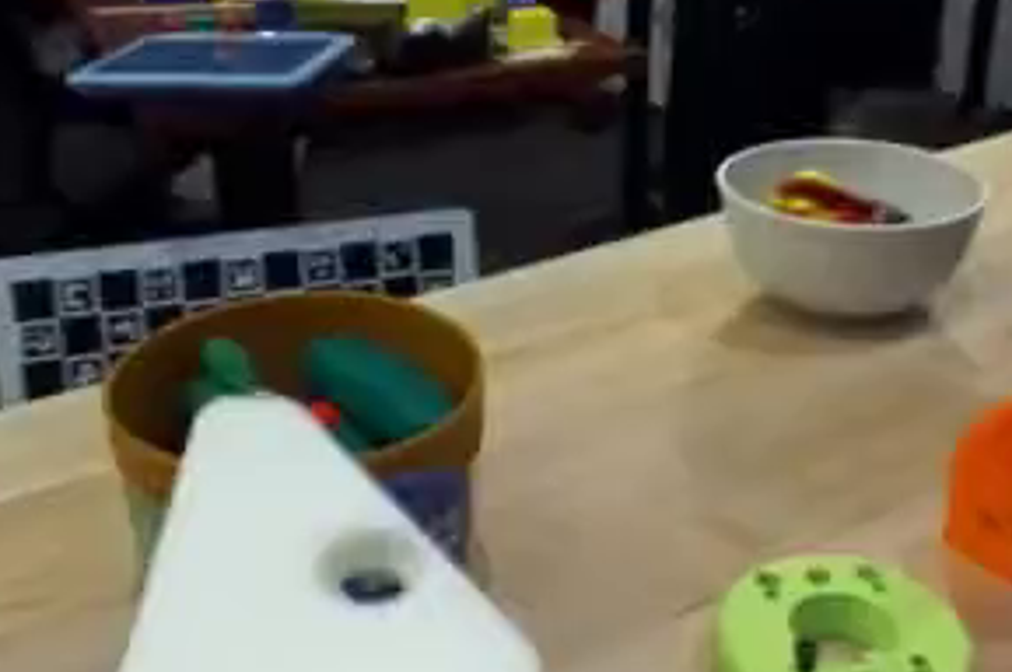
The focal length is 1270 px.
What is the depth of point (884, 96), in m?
3.470
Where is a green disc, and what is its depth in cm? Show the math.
Location: (842, 638)
Endpoints: (716, 631), (964, 631)
Apparent span = 964 - 716 = 248 px
True span ≈ 8.7 cm
Depth = focal length × true span / apparent span = 1270 × 8.7 / 248 = 44.6 cm
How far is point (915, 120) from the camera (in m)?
3.321
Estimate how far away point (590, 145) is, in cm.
396.0
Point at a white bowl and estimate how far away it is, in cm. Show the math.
Location: (842, 271)
Endpoints: (725, 216), (966, 238)
Apparent span = √((966 - 725)² + (238 - 216)²) = 242 px
True span ≈ 12.7 cm
Depth = focal length × true span / apparent span = 1270 × 12.7 / 242 = 66.6 cm
